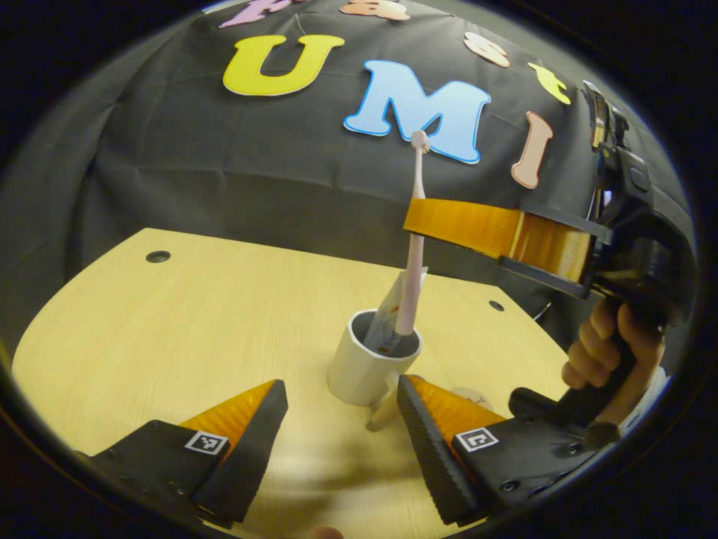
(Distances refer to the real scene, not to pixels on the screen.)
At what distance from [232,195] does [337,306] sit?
0.424 meters

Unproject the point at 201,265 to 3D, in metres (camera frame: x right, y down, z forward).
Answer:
(-0.324, -0.012, 0.420)

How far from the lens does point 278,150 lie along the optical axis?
48.9cm

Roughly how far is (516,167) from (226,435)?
86.7cm

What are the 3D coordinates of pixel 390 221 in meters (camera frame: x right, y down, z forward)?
(0.086, -0.147, 0.628)

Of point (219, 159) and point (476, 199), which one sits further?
point (476, 199)

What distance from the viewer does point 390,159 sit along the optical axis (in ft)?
1.740

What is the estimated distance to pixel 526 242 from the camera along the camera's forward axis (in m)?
0.097

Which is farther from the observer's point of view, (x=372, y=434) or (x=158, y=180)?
(x=158, y=180)

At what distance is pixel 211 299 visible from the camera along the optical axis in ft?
1.098

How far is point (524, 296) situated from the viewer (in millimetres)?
861

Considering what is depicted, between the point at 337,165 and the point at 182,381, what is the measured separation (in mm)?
570

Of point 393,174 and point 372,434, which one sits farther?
point 393,174

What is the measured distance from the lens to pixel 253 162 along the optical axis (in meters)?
0.495

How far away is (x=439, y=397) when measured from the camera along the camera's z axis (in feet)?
0.360

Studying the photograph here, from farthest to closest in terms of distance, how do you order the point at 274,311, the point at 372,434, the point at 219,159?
the point at 219,159 → the point at 274,311 → the point at 372,434

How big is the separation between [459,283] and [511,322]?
0.747ft

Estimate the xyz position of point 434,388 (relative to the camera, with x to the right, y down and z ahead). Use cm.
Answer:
(4.6, 7.9, 12.0)

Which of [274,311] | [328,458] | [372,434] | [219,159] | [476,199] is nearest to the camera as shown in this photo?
[328,458]

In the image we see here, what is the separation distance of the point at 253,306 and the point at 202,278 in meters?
0.132

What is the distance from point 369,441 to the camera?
19.6 centimetres

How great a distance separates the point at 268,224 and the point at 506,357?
0.682 m

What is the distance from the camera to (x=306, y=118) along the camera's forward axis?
0.451m
